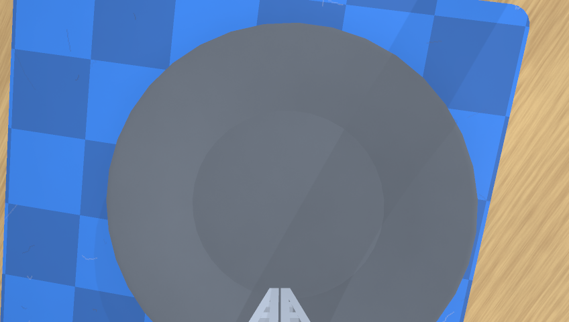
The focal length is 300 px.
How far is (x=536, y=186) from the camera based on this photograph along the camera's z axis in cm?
18.4

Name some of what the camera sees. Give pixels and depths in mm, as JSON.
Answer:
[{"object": "plate", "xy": [292, 183], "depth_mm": 188}]

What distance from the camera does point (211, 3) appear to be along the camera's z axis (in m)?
0.184

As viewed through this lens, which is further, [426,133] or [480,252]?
[480,252]

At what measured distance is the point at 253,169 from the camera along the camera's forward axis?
0.189 meters

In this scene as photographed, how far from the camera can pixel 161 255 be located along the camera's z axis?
0.189 m

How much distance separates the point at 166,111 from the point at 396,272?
6.74 inches

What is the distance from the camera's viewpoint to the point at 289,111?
0.603 ft

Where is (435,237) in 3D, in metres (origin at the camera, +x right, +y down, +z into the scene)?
(0.089, 0.045, 0.174)

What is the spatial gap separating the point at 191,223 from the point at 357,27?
0.163m

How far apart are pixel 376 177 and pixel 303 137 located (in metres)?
0.052

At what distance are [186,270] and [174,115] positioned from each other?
0.100m

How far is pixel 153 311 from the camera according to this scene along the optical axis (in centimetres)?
18.4

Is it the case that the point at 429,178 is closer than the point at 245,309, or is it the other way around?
the point at 429,178

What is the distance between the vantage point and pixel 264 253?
0.194 metres

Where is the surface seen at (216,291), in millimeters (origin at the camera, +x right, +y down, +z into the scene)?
(-45, 86, 195)

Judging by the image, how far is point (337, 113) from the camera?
180 mm
